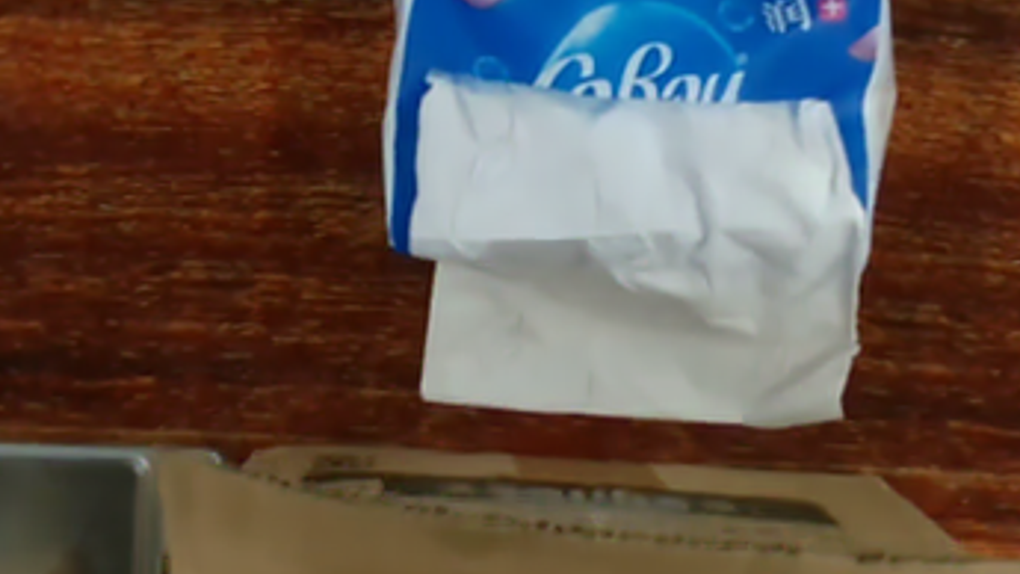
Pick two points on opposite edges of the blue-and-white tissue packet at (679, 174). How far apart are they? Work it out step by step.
Real size ≈ 14.2 cm
Edge pixels: (386, 154), (875, 188)
Apparent size = √((875 - 386)² + (188 - 154)²) = 490 px
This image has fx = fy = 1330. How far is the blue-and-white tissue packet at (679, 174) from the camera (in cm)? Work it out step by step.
Distance from the camera = focal length · real size / apparent size = 1330 · 14.2 / 490 = 38.5 cm
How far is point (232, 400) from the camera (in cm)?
43.5
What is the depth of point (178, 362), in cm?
43.2
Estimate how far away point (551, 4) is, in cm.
38.4
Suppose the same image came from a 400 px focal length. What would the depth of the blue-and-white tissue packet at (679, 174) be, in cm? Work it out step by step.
Distance from the camera = focal length · real size / apparent size = 400 · 14.2 / 490 = 11.6 cm
